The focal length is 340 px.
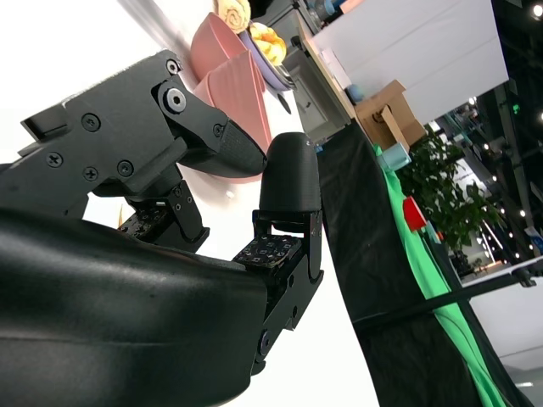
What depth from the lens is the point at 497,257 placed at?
4.72m

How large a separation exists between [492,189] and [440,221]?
6.414 ft

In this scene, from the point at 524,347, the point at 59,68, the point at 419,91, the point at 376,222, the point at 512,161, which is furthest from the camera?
the point at 512,161

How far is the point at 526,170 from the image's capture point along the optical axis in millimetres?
4541

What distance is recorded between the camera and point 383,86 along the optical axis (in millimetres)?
2161

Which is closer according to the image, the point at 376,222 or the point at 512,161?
the point at 376,222

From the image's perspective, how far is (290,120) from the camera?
0.76m

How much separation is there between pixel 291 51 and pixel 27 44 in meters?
1.74

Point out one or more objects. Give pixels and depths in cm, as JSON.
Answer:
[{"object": "bowls", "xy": [242, 94], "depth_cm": 30.0}]

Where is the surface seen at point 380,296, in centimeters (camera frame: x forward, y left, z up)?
(82.4, -26.3, -22.5)

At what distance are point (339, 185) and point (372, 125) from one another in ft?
3.49

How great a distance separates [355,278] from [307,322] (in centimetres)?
51.4

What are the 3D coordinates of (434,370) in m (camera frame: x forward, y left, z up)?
(0.689, -0.335, -0.343)

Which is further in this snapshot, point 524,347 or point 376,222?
point 524,347

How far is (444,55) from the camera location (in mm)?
2069

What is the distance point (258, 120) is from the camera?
30.3cm

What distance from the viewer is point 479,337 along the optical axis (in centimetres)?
95.1

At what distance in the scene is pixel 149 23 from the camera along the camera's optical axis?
0.40 meters
